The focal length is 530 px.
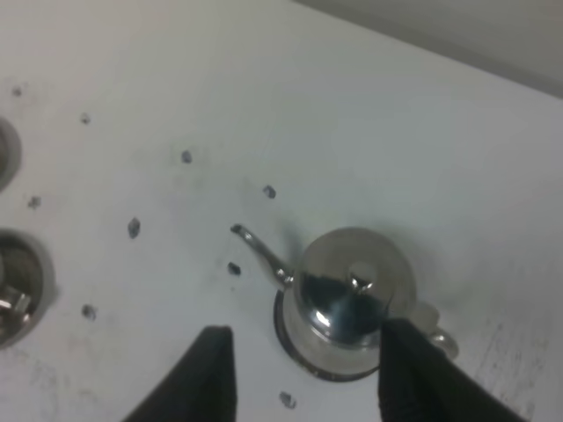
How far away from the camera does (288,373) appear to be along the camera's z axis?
384mm

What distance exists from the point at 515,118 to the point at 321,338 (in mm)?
290

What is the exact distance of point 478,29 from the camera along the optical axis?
0.50 metres

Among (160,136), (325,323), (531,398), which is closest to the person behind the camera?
(325,323)

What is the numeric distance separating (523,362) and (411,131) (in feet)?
0.67

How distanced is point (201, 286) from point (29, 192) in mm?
160

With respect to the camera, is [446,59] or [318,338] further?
[446,59]

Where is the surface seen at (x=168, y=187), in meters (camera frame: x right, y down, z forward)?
(-0.094, -0.020, 0.439)

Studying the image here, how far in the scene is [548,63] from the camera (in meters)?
0.50

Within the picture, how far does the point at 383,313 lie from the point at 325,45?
0.947 ft

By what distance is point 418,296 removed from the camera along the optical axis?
40.9cm

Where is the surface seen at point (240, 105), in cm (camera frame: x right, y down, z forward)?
(-3.8, -9.5, 47.2)

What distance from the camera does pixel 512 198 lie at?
0.45 m

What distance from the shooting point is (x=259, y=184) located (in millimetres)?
443

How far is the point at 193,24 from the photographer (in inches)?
19.90

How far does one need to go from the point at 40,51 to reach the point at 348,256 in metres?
0.35

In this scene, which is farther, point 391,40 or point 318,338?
point 391,40

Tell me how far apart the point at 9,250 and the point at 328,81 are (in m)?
0.30

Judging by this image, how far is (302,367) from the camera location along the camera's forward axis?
1.260 ft

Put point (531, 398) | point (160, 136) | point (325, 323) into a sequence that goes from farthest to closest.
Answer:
point (160, 136) → point (531, 398) → point (325, 323)

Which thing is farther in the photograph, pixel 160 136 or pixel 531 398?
pixel 160 136

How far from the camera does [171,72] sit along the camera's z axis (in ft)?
1.59

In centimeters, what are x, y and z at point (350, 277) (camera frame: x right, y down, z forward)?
(3.8, 3.8, 30.8)
